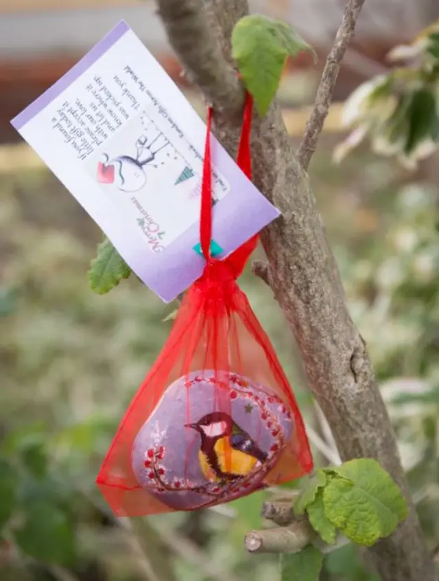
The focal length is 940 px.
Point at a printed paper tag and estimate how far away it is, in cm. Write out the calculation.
Position in the image: (141, 163)
Edge pixels: (69, 70), (217, 256)
Apparent size = √((217 - 69)² + (256 - 70)²) = 238 px
Physical size ≈ 9.4 cm
Distance from the camera = focal length · physical size / apparent size = 940 · 9.4 / 238 = 37.1 cm
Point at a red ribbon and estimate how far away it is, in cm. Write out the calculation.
Position in the image: (206, 191)
Edge pixels: (235, 276), (247, 92)
Apparent size = √((247 - 235)² + (276 - 92)²) = 184 px
Physical size ≈ 7.2 cm
Distance from the camera = focal length · physical size / apparent size = 940 · 7.2 / 184 = 36.8 cm
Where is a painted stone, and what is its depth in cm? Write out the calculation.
Position in the image: (210, 440)
Edge pixels: (138, 479), (282, 401)
Apparent size = √((282 - 138)² + (479 - 401)²) = 164 px
Physical size ≈ 6.8 cm
Distance from the camera = focal length · physical size / apparent size = 940 · 6.8 / 164 = 39.0 cm
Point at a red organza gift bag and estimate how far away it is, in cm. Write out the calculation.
Position in the image: (210, 398)
Edge pixels: (186, 508), (251, 103)
Apparent size = √((251 - 186)² + (508 - 103)²) = 410 px
Physical size ≈ 17.3 cm
Distance from the camera = focal length · physical size / apparent size = 940 · 17.3 / 410 = 39.7 cm
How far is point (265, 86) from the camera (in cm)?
33.9
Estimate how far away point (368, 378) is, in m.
0.410
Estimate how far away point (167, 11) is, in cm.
31.2
